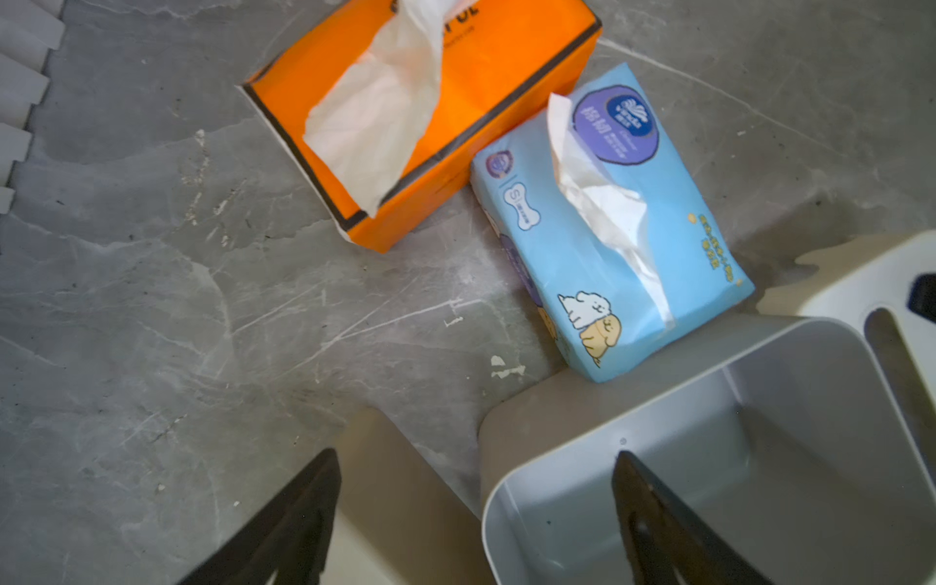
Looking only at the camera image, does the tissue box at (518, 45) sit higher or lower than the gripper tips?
Higher.

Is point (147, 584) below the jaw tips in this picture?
Yes.

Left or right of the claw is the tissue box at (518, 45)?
Right.

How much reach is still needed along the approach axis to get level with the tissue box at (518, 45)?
116 millimetres.

